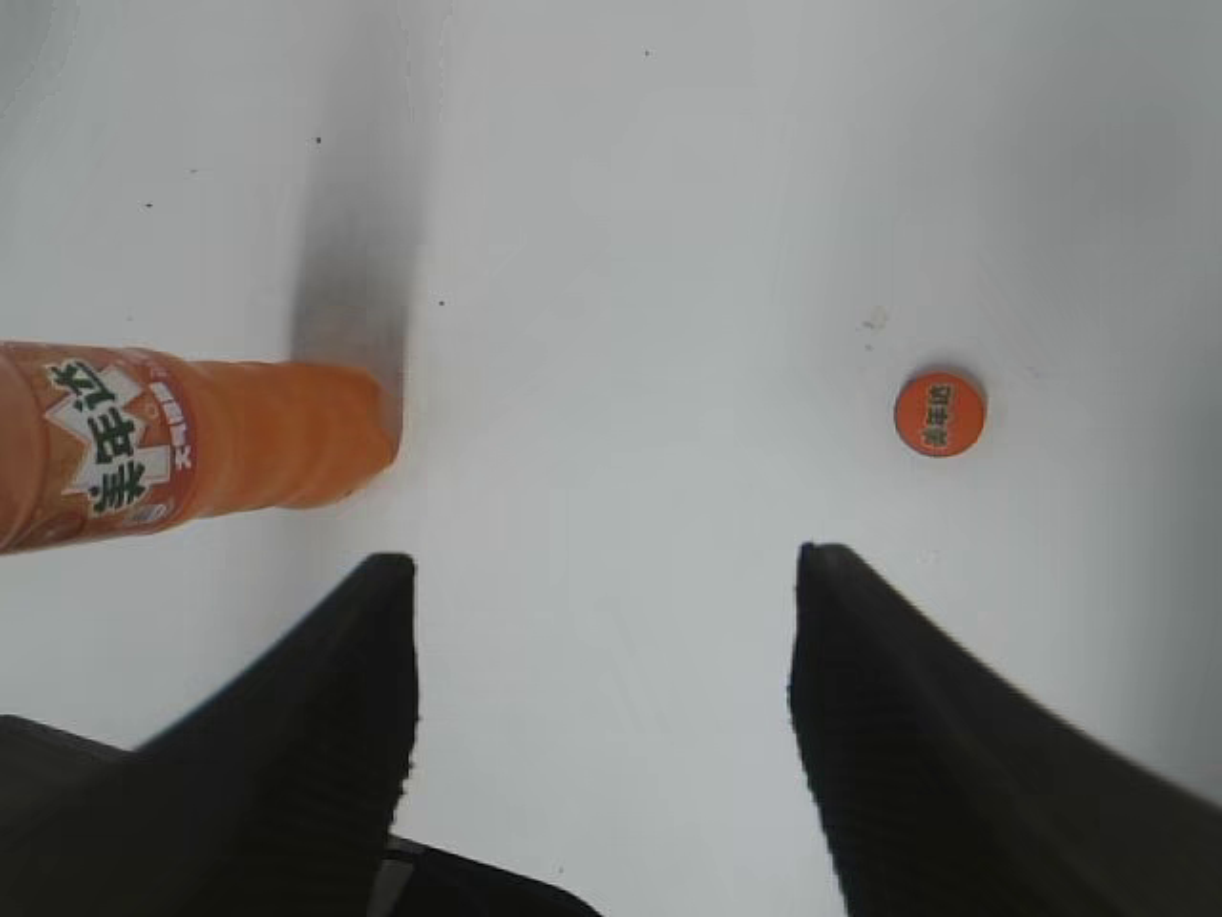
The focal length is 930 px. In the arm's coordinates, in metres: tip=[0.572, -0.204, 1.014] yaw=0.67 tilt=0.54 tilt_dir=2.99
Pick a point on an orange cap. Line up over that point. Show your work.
Orange cap: pixel (940, 409)
Spot straight below the gripper: (840, 471)
Error right in the picture ≈ 0.034 m
Error up in the picture ≈ 0.022 m
Picture right, in the arm's axes = (cos(yaw), sin(yaw)) = (cos(0.67), sin(0.67)) = (0.784, 0.621)
Picture up, in the arm's axes = (-sin(yaw), cos(yaw)) = (-0.621, 0.784)
Move = error right * picture right + error up * picture up = 0.034 * (0.784, 0.621) + 0.022 * (-0.621, 0.784) = (0.013, 0.038) m
Goal = tip + move = (0.572, -0.204) + (0.013, 0.038) = (0.585, -0.166) m
Distance to move = sqrt(0.013^2 + 0.038^2) = 0.040 m
Lined up before moving (within 0.02 m)? 0.040 >= 0.02, so no
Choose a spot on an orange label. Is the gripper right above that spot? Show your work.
Orange label: pixel (117, 411)
Spot straight below the gripper: (840, 471)
Error right in the picture ≈ -0.179 m
Error up in the picture ≈ 0.023 m
Picture right, in the arm's axes = (cos(yaw), sin(yaw)) = (cos(0.67), sin(0.67)) = (0.784, 0.621)
Picture up, in the arm's axes = (-sin(yaw), cos(yaw)) = (-0.621, 0.784)
Move = error right * picture right + error up * picture up = -0.179 * (0.784, 0.621) + 0.023 * (-0.621, 0.784) = (-0.155, -0.093) m
Goal = tip + move = (0.572, -0.204) + (-0.155, -0.093) = (0.417, -0.297) m
Distance to move = sqrt((-0.155)^2 + (-0.093)^2) = 0.181 m
Lined up (within 0.02 m)? 0.181 >= 0.02, so no
